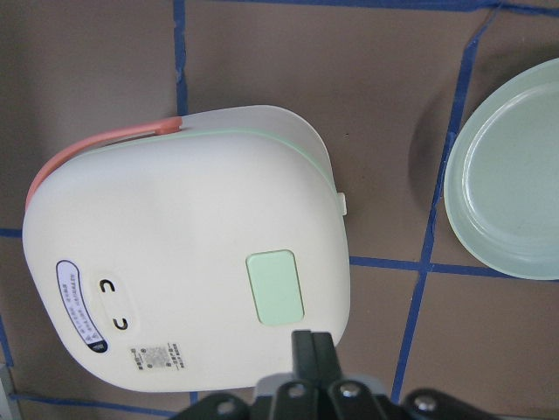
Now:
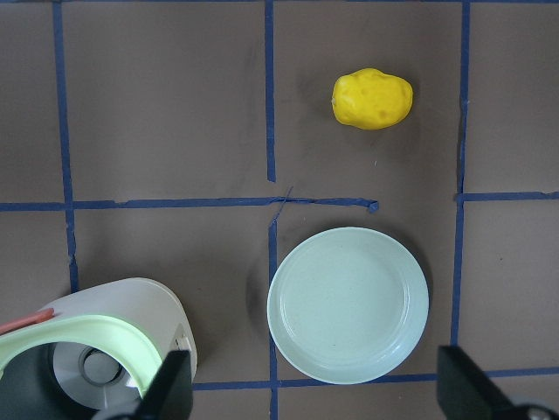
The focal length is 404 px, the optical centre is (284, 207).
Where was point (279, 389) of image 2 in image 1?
[429, 274]
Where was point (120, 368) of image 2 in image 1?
hidden
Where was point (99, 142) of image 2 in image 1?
out of view
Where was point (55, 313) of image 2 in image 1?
[182, 127]
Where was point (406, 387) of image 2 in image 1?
out of view
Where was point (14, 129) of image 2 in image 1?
out of view
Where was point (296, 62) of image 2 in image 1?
out of view
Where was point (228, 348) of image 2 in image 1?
[373, 216]
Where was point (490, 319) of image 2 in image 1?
out of view
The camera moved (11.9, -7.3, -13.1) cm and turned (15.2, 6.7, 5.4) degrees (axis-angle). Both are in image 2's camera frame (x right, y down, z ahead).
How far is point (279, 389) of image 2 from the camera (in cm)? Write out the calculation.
In image 1: (429, 274)
Lens distortion: small
Without the rotation = (429, 274) rotated by (-15.2, -6.7, -5.4) degrees = (397, 374)
Parallax in x = 397 - 279 = 118 px
Pixels from centre = 397 - 284 = 113 px
Depth = (focal length × move right - pixels from centre × move ahead) / parallax = (404 × 11.9 - 113 × (-13.1)) / 118 = (4807.6 - (-1480.3)) / 118 = 6287.9 / 118 = 53.3 cm
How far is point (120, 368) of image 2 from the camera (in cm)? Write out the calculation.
In image 1: hidden, so can't triangulate
Depth ≈ 44.8 cm
